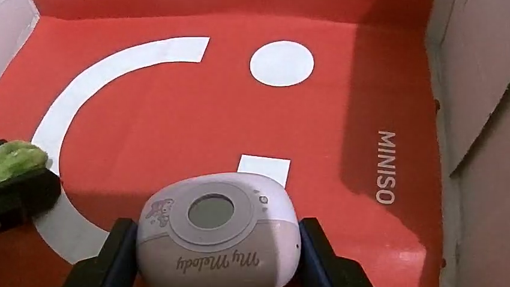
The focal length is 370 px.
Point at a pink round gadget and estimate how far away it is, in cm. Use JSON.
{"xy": [218, 241], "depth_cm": 9.9}
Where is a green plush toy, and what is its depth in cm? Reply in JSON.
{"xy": [18, 157], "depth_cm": 14.1}
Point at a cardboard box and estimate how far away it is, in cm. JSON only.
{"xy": [449, 0], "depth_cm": 15.1}
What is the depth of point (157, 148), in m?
0.164
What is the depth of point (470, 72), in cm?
12.7
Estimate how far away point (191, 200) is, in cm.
11.1
